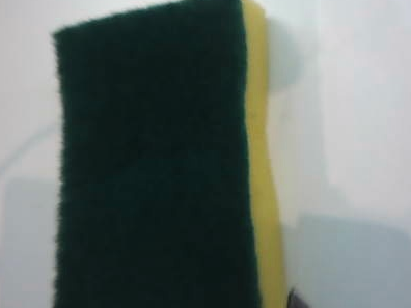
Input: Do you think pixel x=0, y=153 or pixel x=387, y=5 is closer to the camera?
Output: Pixel x=387, y=5 is closest.
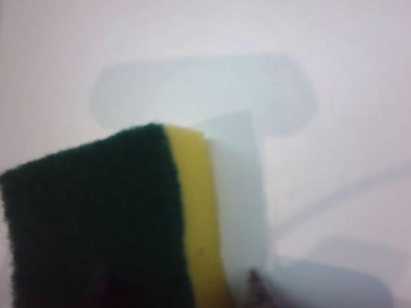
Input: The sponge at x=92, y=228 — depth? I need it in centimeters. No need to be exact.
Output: Roughly 9 cm.
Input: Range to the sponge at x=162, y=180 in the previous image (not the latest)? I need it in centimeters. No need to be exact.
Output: Roughly 15 cm from the viewpoint.
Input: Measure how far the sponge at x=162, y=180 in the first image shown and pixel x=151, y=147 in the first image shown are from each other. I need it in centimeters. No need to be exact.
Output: It comes to 1 cm.
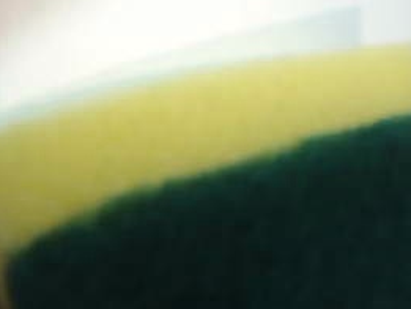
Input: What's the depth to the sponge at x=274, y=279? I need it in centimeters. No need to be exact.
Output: About 9 cm from the camera.
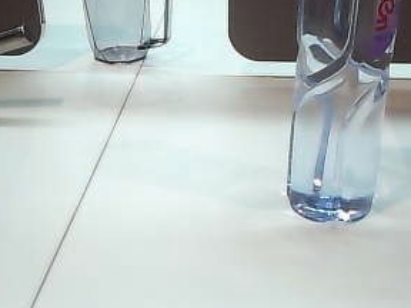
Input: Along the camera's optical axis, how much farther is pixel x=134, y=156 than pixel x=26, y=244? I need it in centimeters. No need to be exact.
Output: Depth difference is 11 cm.
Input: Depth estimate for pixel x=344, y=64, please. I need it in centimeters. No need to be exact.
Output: 40 cm from the camera.
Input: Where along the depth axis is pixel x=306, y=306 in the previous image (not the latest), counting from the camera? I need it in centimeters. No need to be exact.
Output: Its depth is about 10 cm.
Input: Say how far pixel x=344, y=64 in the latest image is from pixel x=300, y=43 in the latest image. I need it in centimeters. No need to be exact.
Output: ~3 cm
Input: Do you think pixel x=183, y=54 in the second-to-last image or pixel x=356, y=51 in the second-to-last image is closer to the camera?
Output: Looks like pixel x=183, y=54 in the second-to-last image.
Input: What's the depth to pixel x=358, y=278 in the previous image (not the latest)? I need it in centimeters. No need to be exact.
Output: It's about 10 cm away.
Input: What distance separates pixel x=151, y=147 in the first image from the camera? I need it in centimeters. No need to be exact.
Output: 15 cm from the camera.
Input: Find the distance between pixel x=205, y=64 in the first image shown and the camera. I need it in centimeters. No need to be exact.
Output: The camera is 14 cm from pixel x=205, y=64 in the first image shown.
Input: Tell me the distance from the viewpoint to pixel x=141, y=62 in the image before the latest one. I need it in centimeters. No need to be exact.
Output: About 9 cm from the camera.
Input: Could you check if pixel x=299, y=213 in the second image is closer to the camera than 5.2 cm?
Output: Nope
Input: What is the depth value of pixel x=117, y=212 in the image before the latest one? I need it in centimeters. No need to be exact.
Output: Estimated at 8 cm.
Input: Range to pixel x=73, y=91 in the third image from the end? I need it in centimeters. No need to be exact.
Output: About 14 cm from the camera.
